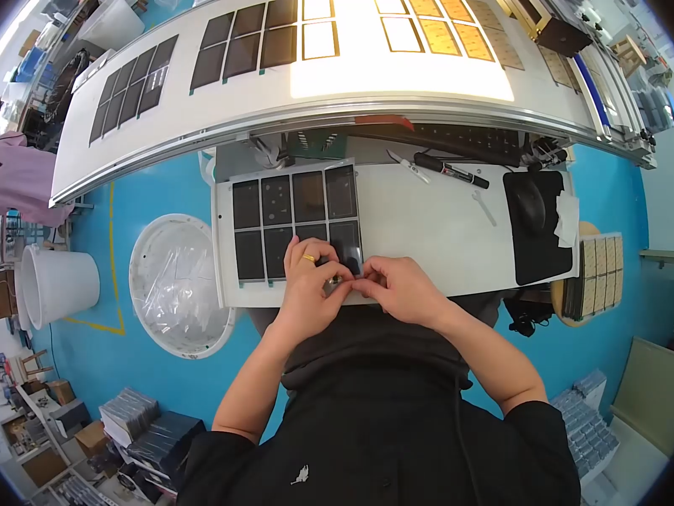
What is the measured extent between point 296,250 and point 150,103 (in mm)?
356

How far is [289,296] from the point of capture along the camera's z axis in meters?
0.372

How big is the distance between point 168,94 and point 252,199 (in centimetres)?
24.1

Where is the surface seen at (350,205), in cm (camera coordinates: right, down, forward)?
(2.2, -7.5, 40.8)

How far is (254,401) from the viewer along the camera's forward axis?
0.359 meters

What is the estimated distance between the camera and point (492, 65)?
0.819 feet

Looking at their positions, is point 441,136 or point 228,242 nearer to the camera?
point 441,136

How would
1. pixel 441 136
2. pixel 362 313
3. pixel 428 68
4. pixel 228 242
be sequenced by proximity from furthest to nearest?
pixel 362 313
pixel 228 242
pixel 441 136
pixel 428 68

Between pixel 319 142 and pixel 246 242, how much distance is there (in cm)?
21.5

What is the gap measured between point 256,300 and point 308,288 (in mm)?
137

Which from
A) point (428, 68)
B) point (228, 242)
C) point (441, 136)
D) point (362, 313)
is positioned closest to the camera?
point (428, 68)

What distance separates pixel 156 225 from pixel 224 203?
40.6 centimetres

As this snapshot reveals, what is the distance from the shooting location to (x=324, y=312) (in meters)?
0.371

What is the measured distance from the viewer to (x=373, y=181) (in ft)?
1.368

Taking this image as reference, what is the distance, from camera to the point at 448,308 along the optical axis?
33.3 centimetres

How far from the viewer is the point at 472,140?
0.389m

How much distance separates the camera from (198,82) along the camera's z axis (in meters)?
0.275

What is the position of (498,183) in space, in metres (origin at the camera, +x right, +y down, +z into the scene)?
(0.304, -0.129, 0.407)

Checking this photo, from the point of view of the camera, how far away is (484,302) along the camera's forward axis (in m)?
0.458

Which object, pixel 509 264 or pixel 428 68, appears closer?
pixel 428 68

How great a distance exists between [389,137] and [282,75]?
21.8cm

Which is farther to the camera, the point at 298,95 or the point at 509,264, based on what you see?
the point at 509,264

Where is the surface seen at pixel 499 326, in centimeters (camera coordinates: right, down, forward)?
(58.7, 26.6, 77.9)
